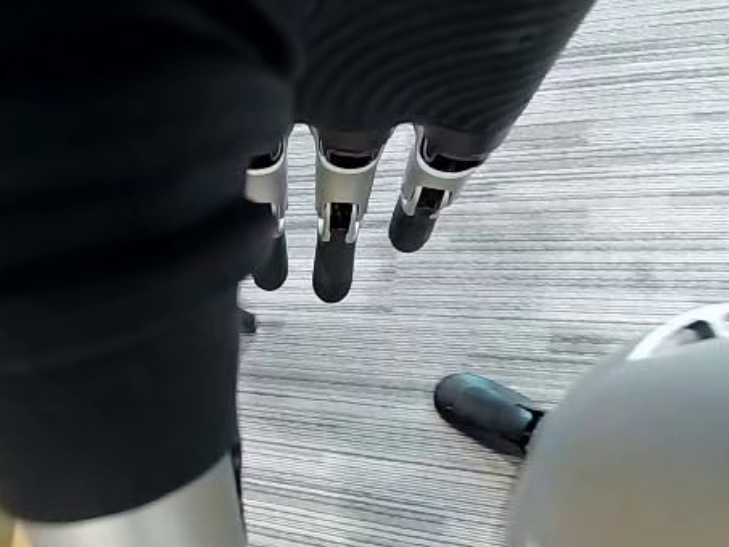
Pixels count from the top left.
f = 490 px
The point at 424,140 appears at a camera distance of 13 cm.
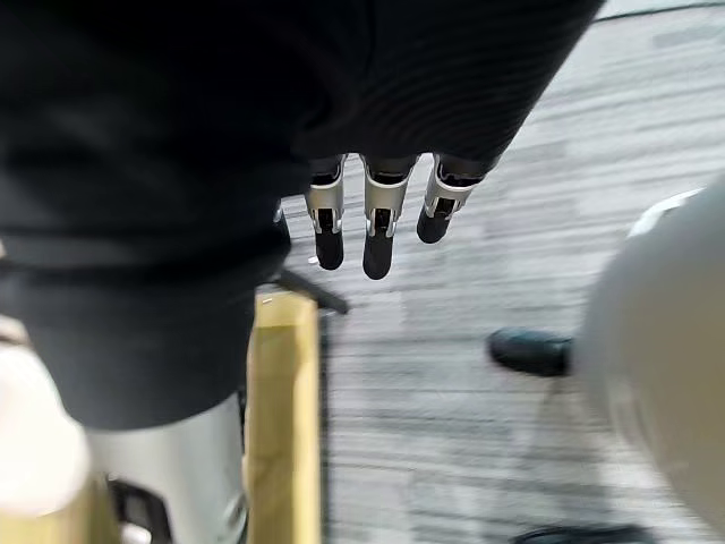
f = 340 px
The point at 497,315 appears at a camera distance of 57 cm.
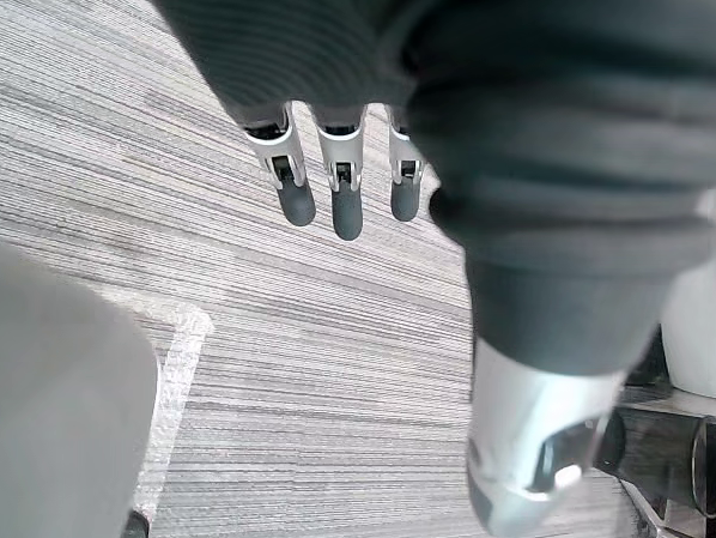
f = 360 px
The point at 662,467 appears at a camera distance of 81 cm.
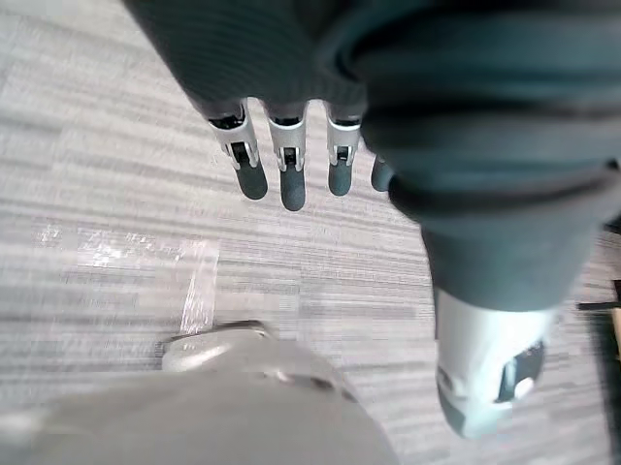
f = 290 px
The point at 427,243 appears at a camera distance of 7 cm.
